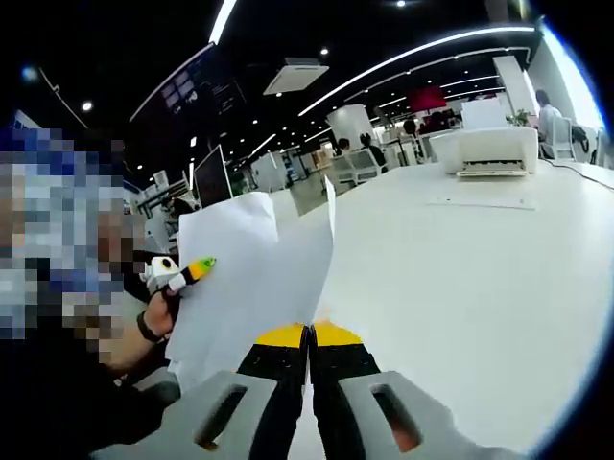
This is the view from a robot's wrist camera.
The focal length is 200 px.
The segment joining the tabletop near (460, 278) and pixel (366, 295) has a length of 4.9 inches.
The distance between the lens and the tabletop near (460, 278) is 7.4 inches.
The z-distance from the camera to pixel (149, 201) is 144.0 inches.
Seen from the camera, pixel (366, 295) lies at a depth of 9.5 inches.
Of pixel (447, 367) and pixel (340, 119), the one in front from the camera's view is pixel (447, 367).
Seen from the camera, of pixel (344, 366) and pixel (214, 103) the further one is pixel (214, 103).
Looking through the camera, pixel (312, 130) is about 192.7 inches away.
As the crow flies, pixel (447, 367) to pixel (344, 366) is 4.8 inches.
